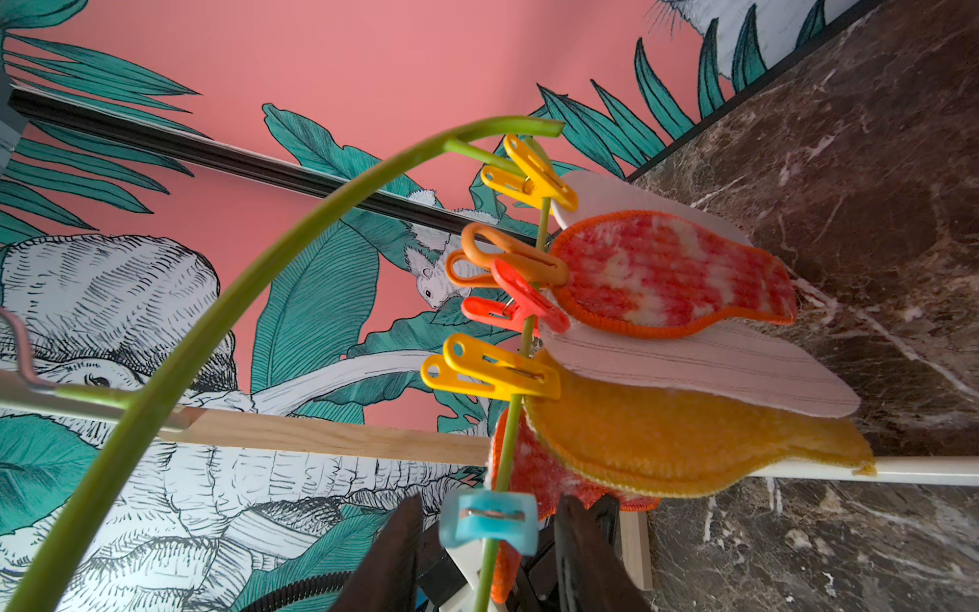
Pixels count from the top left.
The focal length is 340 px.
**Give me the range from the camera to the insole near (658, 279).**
203 mm

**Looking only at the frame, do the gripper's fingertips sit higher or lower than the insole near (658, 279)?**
lower

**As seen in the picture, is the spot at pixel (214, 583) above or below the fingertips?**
below

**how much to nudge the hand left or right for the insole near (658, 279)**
101 mm right

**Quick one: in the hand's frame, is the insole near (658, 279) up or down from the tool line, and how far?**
15 mm up

